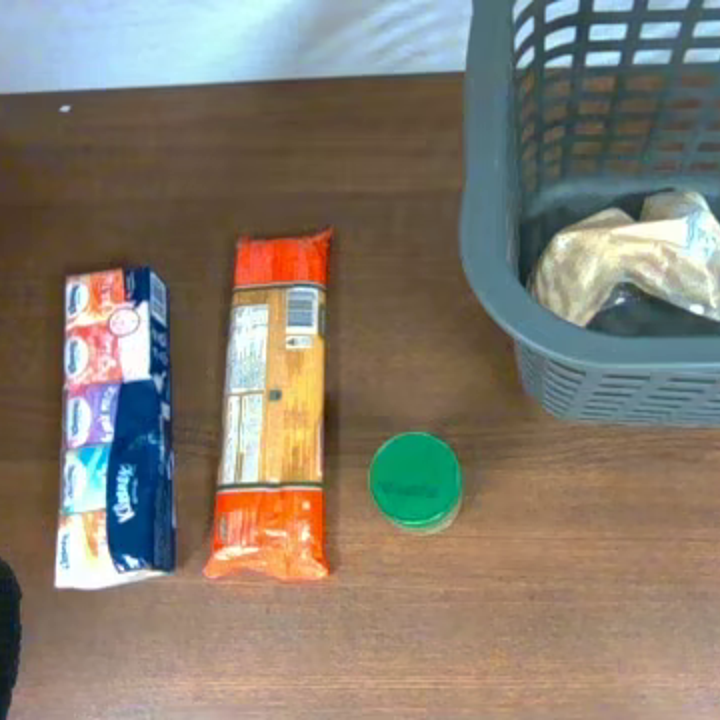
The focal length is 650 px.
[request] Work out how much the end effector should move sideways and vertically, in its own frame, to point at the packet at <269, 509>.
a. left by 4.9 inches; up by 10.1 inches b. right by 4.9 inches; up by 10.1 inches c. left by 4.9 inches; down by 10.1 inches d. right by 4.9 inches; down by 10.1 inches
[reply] c.
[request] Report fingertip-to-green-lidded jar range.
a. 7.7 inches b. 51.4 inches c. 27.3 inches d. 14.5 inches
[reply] d.
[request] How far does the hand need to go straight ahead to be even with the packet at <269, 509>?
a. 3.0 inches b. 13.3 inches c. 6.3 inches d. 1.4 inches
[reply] b.
